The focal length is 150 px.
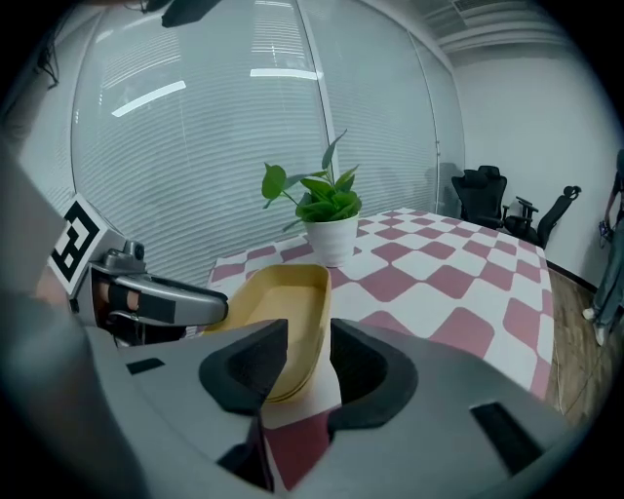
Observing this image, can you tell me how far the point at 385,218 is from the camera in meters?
0.504

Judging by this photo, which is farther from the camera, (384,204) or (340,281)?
(384,204)

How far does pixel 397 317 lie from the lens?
0.158 metres

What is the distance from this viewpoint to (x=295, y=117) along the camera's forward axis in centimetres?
44.6

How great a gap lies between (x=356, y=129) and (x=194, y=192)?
70.4 cm

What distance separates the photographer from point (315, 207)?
0.745 ft

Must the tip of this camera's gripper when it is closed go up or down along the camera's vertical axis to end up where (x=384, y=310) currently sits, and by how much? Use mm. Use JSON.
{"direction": "down", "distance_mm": 29}

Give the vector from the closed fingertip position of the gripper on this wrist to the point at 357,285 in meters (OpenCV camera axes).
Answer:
(0.079, 0.007, 0.120)

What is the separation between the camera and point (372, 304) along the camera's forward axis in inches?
7.30

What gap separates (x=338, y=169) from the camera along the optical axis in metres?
0.567

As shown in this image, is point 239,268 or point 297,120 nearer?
point 239,268

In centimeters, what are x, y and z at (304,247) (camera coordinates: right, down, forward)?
(-2.0, -0.1, 38.9)

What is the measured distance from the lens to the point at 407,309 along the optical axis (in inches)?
6.46

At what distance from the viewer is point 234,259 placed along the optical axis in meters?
0.375

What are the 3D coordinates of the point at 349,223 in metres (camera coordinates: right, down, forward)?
(0.060, -0.039, 0.232)

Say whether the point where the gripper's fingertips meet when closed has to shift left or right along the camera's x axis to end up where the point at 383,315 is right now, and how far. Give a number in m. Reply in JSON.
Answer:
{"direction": "right", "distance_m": 0.097}

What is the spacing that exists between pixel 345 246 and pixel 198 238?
1.724ft

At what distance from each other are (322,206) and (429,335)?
0.737 ft

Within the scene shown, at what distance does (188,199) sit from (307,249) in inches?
17.80

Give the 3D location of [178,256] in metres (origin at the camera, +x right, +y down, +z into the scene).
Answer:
(-0.510, 0.035, 0.449)

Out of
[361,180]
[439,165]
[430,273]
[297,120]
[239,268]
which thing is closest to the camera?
[430,273]

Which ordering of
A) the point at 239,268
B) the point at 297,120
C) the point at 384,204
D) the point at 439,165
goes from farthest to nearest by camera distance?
the point at 439,165
the point at 384,204
the point at 297,120
the point at 239,268

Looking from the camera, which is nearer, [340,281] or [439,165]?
[340,281]

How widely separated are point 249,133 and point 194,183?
257 mm

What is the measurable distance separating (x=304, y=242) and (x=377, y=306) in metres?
0.280

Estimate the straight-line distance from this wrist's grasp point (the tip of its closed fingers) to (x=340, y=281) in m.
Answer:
0.146

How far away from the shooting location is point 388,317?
16.1 cm
